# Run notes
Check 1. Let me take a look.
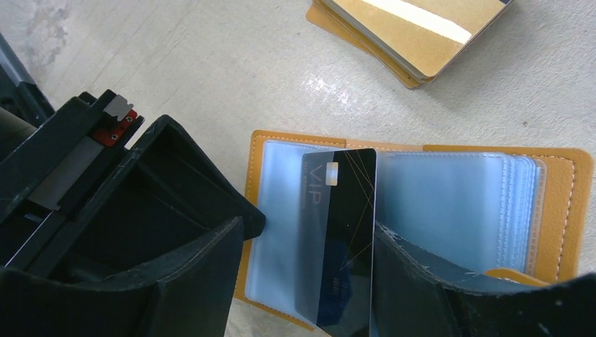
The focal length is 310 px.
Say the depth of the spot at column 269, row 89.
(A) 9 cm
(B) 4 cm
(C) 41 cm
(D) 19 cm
(D)
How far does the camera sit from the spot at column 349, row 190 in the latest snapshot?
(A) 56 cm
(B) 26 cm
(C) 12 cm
(C)
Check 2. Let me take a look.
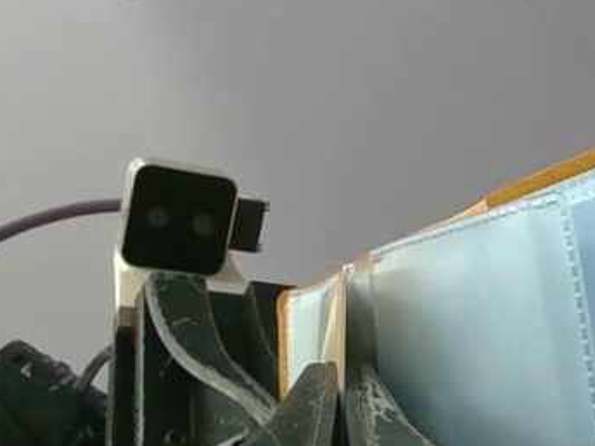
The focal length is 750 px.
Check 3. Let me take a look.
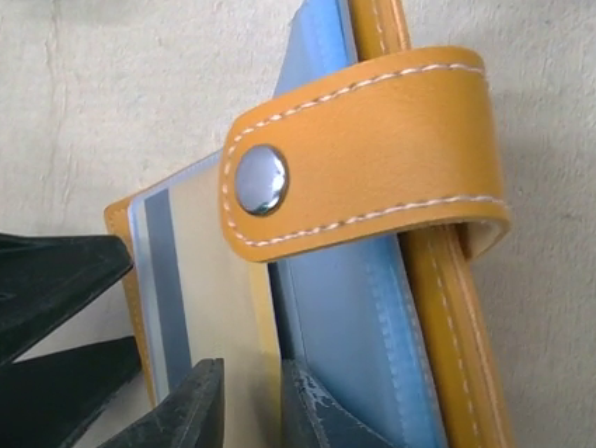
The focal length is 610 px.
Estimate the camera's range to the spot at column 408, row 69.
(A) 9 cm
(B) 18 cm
(A)
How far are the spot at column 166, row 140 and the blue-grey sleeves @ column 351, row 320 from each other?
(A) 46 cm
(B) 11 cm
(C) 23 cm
(B)
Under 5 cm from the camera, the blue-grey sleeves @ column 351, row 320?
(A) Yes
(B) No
(B)
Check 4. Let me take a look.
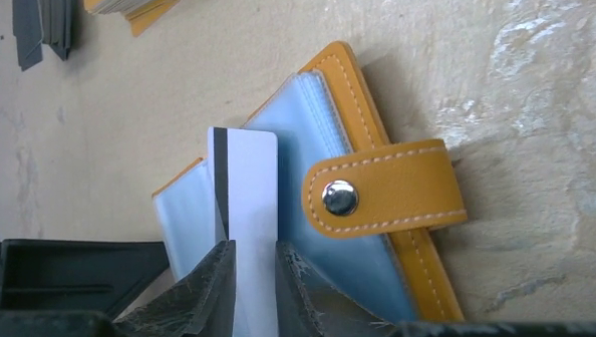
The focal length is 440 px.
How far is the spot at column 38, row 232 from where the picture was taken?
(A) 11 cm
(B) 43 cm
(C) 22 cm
(B)
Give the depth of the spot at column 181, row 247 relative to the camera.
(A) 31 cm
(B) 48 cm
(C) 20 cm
(C)
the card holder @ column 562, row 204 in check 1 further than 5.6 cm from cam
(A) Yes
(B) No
(A)
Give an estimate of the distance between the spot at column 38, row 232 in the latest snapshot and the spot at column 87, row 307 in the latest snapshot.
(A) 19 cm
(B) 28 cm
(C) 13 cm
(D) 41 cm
(B)
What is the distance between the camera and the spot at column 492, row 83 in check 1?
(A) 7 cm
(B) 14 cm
(B)
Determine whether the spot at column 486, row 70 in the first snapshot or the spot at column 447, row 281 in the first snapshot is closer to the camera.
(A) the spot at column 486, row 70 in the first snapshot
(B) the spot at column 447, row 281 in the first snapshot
(B)
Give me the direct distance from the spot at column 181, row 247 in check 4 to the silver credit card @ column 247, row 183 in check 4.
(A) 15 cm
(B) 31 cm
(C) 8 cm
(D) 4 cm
(C)
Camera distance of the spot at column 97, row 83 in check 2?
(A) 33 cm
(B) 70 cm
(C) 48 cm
(B)
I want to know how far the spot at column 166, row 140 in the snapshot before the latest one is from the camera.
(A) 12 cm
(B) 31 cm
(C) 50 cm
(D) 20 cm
(D)
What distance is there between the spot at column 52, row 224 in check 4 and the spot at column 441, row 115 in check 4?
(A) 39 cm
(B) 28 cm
(A)
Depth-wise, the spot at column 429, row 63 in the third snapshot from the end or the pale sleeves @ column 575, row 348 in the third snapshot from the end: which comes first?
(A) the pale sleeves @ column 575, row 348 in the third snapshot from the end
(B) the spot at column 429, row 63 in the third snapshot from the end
(A)
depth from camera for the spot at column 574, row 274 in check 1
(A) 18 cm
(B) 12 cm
(B)
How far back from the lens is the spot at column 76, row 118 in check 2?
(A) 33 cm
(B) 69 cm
(B)
